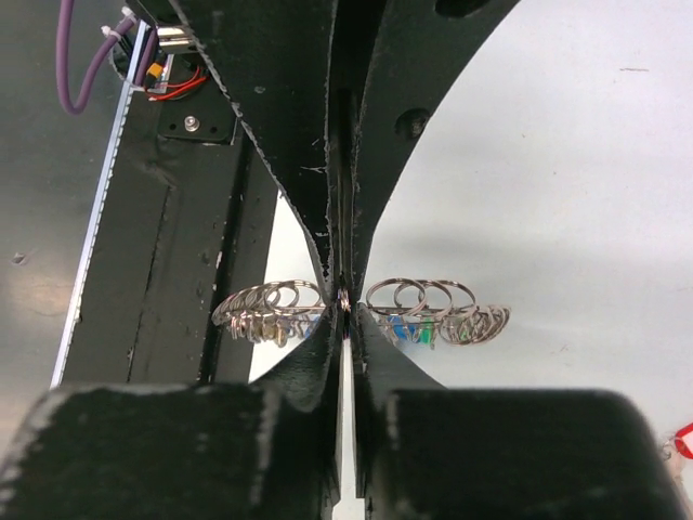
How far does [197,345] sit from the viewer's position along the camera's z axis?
36.2 cm

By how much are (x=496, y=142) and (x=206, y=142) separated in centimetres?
27.0

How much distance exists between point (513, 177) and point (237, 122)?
0.261 meters

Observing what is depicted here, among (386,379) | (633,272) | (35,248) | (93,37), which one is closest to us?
(386,379)

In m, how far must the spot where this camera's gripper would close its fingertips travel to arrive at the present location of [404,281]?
0.216

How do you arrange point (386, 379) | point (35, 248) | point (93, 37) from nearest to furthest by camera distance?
point (386, 379) < point (35, 248) < point (93, 37)

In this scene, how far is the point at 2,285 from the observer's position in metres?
0.383

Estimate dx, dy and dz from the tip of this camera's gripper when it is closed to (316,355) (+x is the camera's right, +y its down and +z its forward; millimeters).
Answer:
(-7, 4, -54)

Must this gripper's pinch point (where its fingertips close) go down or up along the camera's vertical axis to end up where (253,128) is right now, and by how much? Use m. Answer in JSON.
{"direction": "up", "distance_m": 0.045}

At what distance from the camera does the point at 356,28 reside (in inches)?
2.89

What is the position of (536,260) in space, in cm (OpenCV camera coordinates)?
(16.0, -0.2, 36.6)

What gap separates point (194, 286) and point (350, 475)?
20.6 centimetres

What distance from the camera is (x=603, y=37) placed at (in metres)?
0.402

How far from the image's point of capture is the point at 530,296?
360 mm

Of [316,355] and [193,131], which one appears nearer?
[316,355]

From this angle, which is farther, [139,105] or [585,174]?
[139,105]

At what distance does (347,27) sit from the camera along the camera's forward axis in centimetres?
7.5

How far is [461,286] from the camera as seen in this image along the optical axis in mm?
363

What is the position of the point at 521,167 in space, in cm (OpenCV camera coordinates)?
(15.4, -8.6, 38.3)

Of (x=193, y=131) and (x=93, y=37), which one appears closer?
(x=193, y=131)

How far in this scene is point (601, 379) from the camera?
0.344 m

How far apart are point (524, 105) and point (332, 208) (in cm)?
34.9

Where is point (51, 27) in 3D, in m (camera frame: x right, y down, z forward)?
(-0.311, -0.243, 0.435)

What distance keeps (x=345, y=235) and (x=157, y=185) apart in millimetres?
323

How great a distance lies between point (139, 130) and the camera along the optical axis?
40.2 centimetres

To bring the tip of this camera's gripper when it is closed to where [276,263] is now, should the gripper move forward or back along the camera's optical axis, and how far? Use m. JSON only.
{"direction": "forward", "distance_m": 0.227}

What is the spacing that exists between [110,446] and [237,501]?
0.42 inches
